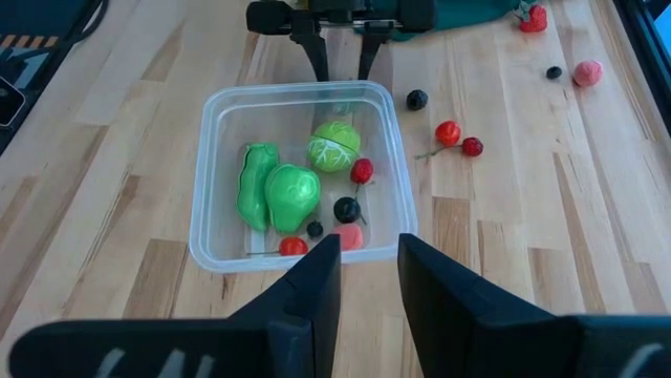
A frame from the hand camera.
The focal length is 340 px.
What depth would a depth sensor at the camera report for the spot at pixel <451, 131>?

It's 36.1 centimeters away.

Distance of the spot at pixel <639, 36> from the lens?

The spot at pixel <639, 36> sits about 46.1 centimeters away.

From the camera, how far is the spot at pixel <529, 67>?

About 43.8 centimeters.

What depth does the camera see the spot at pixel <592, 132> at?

Maybe 39.1 centimeters.

